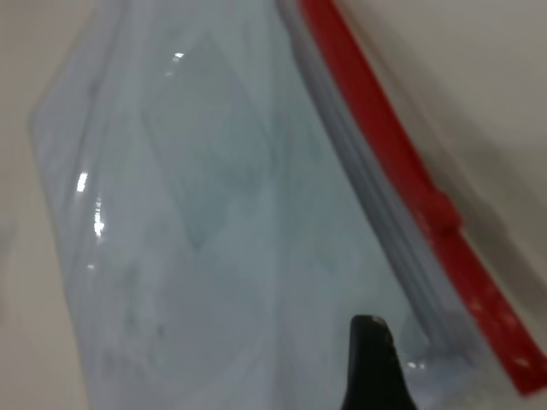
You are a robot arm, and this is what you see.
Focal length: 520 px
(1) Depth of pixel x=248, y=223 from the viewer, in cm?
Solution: Pixel x=248, y=223 sits about 22.3 centimetres away.
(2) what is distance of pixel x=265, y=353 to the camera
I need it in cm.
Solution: 20.9 centimetres or so.
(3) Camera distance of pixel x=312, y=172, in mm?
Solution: Depth: 202 millimetres.
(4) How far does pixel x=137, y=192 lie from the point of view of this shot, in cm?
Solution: Close to 28.5 centimetres.
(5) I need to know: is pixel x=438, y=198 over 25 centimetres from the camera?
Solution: Nope.
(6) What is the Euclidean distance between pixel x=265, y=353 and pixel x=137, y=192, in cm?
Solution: That's roughly 12.3 centimetres.
